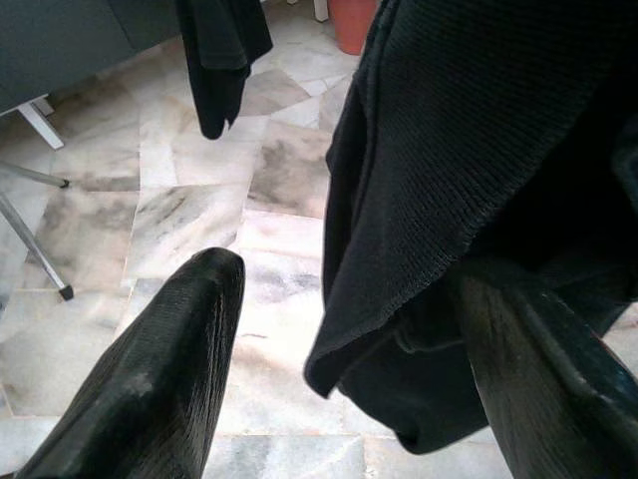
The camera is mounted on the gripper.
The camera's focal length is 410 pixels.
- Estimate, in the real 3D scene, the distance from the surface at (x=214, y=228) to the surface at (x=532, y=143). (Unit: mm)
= 1030
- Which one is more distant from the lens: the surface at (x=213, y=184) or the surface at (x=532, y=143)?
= surface at (x=213, y=184)
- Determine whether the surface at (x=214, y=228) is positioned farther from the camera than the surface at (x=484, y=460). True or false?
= True
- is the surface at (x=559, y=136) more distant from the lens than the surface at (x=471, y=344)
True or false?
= False
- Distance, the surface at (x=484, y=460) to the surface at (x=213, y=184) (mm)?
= 914
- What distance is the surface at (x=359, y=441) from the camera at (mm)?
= 742
